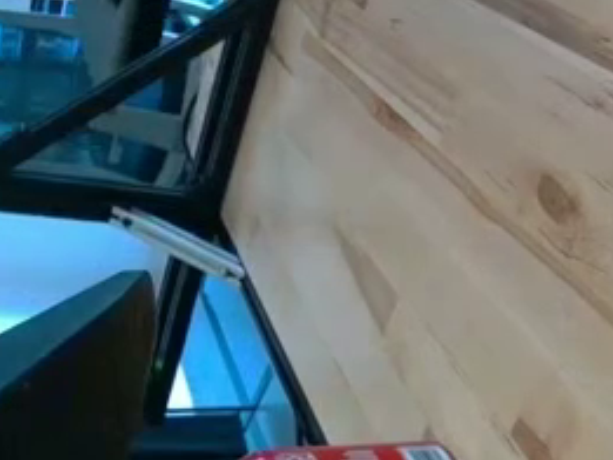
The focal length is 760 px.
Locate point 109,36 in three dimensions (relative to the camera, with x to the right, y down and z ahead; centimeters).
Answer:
(-30.2, -30.1, 119.0)

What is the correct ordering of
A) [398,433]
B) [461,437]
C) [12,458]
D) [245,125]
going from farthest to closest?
[245,125], [398,433], [461,437], [12,458]

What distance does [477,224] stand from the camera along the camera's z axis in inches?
16.16

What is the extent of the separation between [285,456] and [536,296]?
0.143 metres

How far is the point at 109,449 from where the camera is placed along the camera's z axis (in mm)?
95

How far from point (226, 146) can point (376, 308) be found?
35.9 centimetres

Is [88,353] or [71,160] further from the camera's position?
[71,160]

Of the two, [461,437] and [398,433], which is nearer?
[461,437]

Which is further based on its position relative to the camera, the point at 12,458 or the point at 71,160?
the point at 71,160

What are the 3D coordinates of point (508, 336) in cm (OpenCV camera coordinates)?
(10.3, 5.4, 38.0)

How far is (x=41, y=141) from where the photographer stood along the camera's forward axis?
2.514ft

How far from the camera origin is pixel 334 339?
21.88 inches

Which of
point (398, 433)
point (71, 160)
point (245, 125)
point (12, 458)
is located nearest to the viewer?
point (12, 458)

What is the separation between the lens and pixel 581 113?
0.344 metres

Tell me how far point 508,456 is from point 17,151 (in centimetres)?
57.4

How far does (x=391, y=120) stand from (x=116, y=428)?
430 mm

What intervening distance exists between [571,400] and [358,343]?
0.207 metres

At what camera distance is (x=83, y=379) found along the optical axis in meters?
0.087

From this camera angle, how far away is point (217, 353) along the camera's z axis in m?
3.024

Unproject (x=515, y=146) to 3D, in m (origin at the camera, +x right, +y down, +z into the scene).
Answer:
(0.110, -0.044, 0.388)

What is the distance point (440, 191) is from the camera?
0.447 metres

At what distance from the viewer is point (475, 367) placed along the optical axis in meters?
0.402

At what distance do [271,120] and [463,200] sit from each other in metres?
0.331
